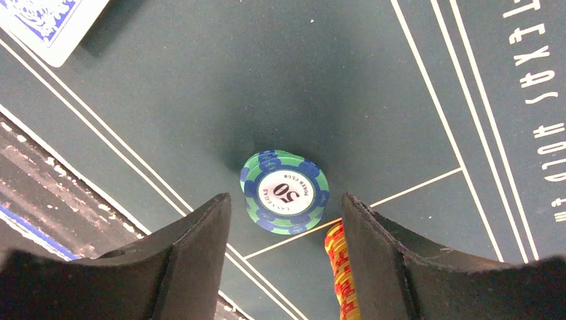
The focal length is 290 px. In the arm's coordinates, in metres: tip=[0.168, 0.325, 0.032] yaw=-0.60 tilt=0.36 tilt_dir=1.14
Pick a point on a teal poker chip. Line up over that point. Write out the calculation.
Teal poker chip: pixel (284, 183)
Spot straight below the gripper: (284, 215)
Error right in the picture ~ -0.001 m
Error up in the picture ~ 0.019 m
Picture right, in the arm's axes = (cos(yaw), sin(yaw)) = (cos(-0.60), sin(-0.60)) = (0.825, -0.565)
Picture up, in the arm's axes = (-sin(yaw), cos(yaw)) = (0.565, 0.825)
Move = error right * picture right + error up * picture up = -0.001 * (0.825, -0.565) + 0.019 * (0.565, 0.825) = (0.010, 0.016) m
New position = tip + move = (0.168, 0.325) + (0.010, 0.016) = (0.178, 0.341) m
Length of the move = sqrt(0.010**2 + 0.016**2) = 0.019 m
Lined up to begin with (within 0.02 m)? 0.019 < 0.02, so yes
